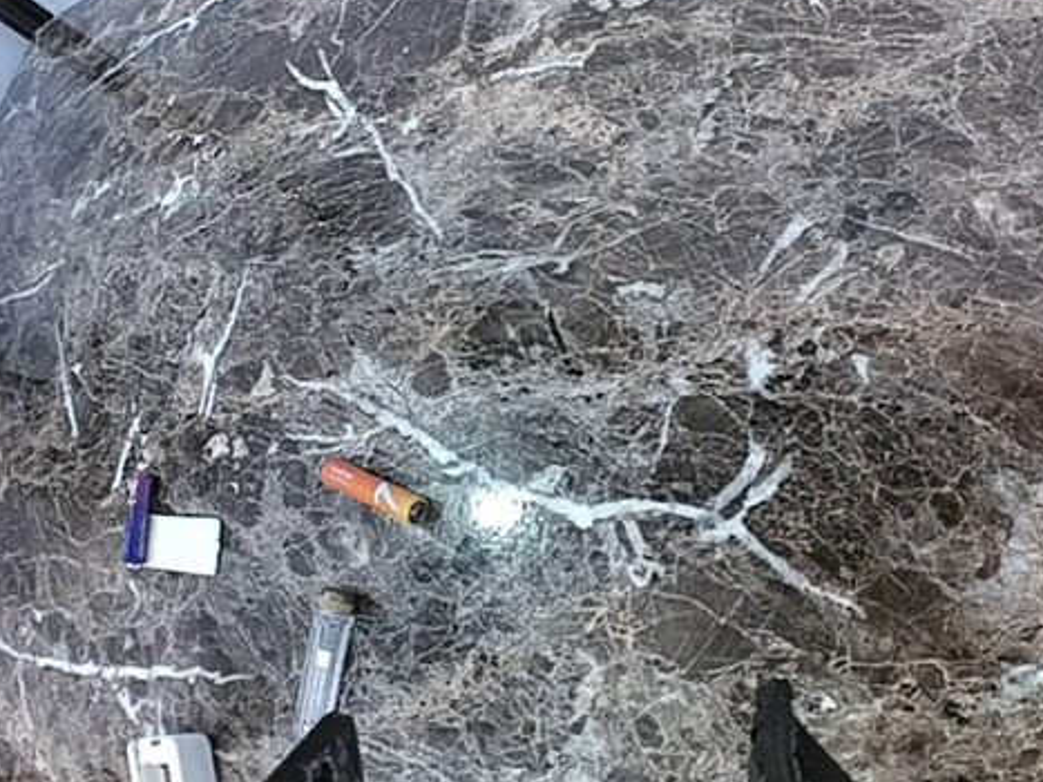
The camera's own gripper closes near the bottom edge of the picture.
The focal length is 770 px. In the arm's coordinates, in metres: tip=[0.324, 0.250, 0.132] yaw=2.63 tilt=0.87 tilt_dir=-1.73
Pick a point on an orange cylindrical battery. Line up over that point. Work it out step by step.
Orange cylindrical battery: at (351, 481)
Going straight down, the gripper lands at: (718, 684)
Gap right in the image: about -0.124 m
Gap up in the image: about 0.067 m
Image right, in the arm's axes = (cos(yaw), sin(yaw)) = (cos(2.63), sin(2.63)) = (-0.872, 0.490)
Image up, in the arm's axes = (-sin(yaw), cos(yaw)) = (-0.490, -0.872)
Move = gap right * image right + gap up * image up = -0.124 * (-0.872, 0.490) + 0.067 * (-0.490, -0.872) = (0.075, -0.119) m
New position = tip + move = (0.324, 0.250) + (0.075, -0.119) = (0.399, 0.131) m
Distance to move = sqrt(0.075^2 + (-0.119)^2) = 0.141 m
Lined up already (within 0.02 m)? 0.141 >= 0.02, so no
